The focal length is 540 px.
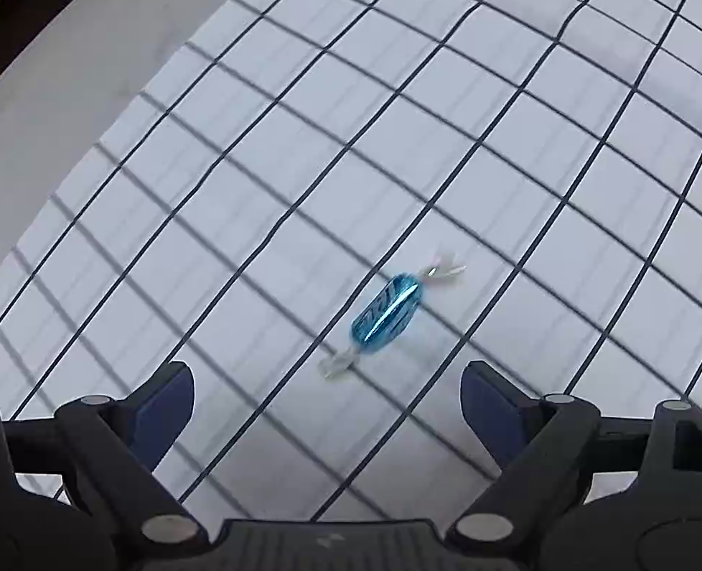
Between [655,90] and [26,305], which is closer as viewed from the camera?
[655,90]

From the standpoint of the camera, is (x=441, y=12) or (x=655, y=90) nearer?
(x=655, y=90)

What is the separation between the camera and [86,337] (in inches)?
9.39

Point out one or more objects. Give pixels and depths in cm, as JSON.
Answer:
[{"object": "blue foil-wrapped candy", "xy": [384, 313], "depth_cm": 21.0}]

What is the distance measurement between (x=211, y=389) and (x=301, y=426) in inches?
1.68

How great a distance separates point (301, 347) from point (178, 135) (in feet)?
0.419

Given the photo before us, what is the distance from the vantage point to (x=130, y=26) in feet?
0.942

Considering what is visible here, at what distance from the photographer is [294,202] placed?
0.240m

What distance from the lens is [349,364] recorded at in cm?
21.8

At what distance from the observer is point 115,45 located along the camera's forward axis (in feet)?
0.935

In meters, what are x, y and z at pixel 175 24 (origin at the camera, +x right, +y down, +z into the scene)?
(-0.104, -0.153, 0.281)

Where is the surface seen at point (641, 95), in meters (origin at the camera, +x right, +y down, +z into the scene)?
(0.145, -0.091, 0.228)

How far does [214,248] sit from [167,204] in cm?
3.6

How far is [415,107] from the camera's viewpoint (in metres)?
0.243

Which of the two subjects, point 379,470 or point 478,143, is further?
point 478,143

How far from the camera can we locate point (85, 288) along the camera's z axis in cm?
24.5

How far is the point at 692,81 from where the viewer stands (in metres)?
0.224

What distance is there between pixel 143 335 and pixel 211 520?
0.292 ft
